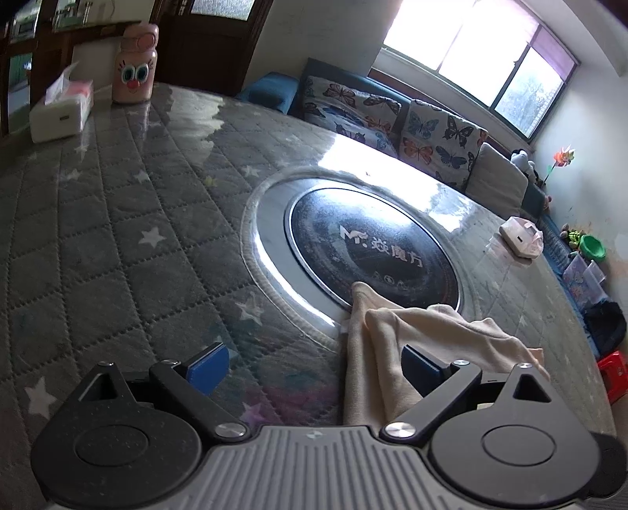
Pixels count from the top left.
(1) For this image, is the camera closer to the point at column 507, row 108 or not, when compared with the point at column 351, row 408? Reply YES or NO.
Solution: NO.
(2) Given the induction cooktop seen at column 373, row 247 and the tabletop seen at column 118, row 220, return the one closer to the camera. Answer in a sentence.
Solution: The tabletop is nearer.
(3) Based on this photo, what's the distance between the tabletop seen at column 118, row 220 and the cream garment seen at column 428, row 334 (mm)? Answer in a sentence.
Solution: That's roughly 296mm.
(4) Camera-to-cream garment seen at column 428, row 334 range (mm)? Answer in a sentence.
Solution: I'd estimate 242mm.
(5) What depth would a depth sensor at the camera report for the point at column 550, row 376 (mm)? Answer in a sentence.
Solution: It's 302mm away.
(6) Which one is more distant from the lens: the point at column 101, row 155 or the point at column 490, row 271? Tell me briefly.
Solution: The point at column 490, row 271, I'd say.
(7) What distance is the point at column 301, row 318 from the camera at (mm)? Answer in a sentence.
Solution: It's about 226mm away.
(8) Where along the depth axis is the point at column 205, row 227, counting from the camera (mm)? Tell me briefly.
Solution: Roughly 250mm from the viewpoint.
